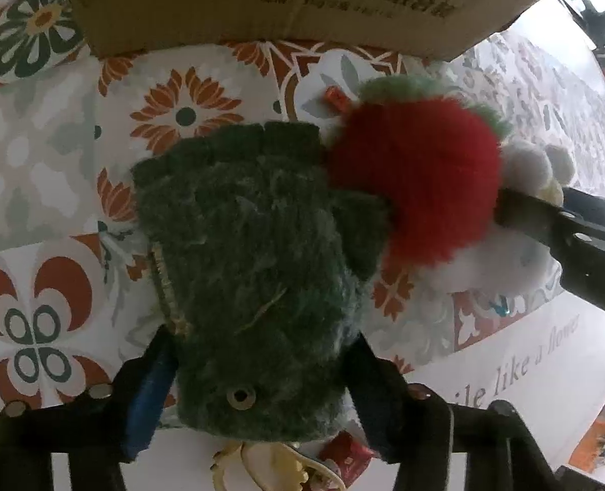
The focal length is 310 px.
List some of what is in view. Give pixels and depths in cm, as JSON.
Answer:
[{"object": "squashy green glove", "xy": [256, 272], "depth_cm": 9.2}]

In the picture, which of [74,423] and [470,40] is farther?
[470,40]

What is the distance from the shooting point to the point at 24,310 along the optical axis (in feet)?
0.341

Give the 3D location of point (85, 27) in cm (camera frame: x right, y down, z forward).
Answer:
(-9.1, -9.9, 8.8)

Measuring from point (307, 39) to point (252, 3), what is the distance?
0.155ft

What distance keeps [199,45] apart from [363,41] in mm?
95

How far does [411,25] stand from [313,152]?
11.4cm

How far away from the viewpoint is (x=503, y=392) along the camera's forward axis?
194 mm

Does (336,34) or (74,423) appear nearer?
(74,423)

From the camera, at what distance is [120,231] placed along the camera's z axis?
0.400ft

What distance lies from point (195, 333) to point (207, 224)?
0.035 meters

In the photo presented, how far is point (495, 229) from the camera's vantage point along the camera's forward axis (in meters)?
0.133

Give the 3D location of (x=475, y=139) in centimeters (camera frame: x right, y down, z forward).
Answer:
(6.2, -3.7, 9.4)

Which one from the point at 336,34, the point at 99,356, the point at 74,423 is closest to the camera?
the point at 74,423

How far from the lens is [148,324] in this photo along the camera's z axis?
0.407 feet

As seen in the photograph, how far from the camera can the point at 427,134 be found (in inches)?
3.74

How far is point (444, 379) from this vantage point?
0.173 metres

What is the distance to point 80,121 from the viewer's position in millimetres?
116
